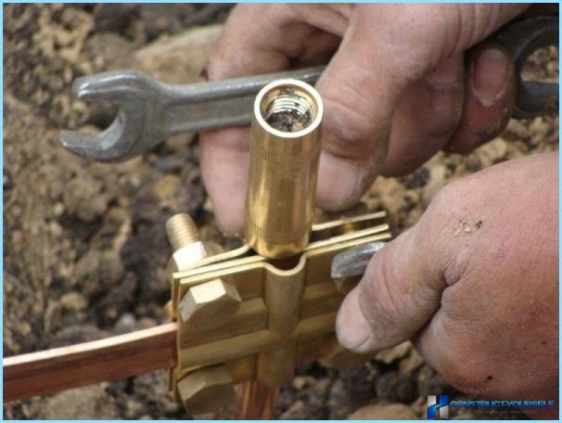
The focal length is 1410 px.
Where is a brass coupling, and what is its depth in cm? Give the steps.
Pixel: (283, 168)
Edge pixels: (275, 257), (290, 79)
Size in pixels = sqrt((290 - 275)^2 + (257 - 79)^2) = 179 px
True size ≈ 5.6 cm
Distance = focal length * true size / size in pixels = 1410 * 5.6 / 179 = 44.1 cm
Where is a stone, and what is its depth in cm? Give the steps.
Pixel: (178, 55)
Edge pixels: (134, 68), (222, 28)
Size in pixels = sqrt((222 - 134)^2 + (68 - 28)^2) = 97 px
True size ≈ 4.5 cm
Distance = focal length * true size / size in pixels = 1410 * 4.5 / 97 = 65.4 cm
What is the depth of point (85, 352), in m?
0.48
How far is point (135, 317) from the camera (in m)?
0.59
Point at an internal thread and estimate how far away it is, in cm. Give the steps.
Pixel: (288, 113)
Edge pixels: (264, 113), (312, 112)
Size in pixels = sqrt((312 - 264)^2 + (113 - 112)^2) = 48 px
True size ≈ 1.5 cm
Distance = focal length * true size / size in pixels = 1410 * 1.5 / 48 = 44.1 cm
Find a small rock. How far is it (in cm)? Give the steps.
Pixel: (81, 404)
Edge pixels: (44, 406), (114, 403)
Size in pixels = sqrt((114 - 44)^2 + (406 - 403)^2) = 70 px
True size ≈ 2.8 cm
Distance = focal length * true size / size in pixels = 1410 * 2.8 / 70 = 56.4 cm
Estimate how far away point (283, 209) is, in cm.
45.6
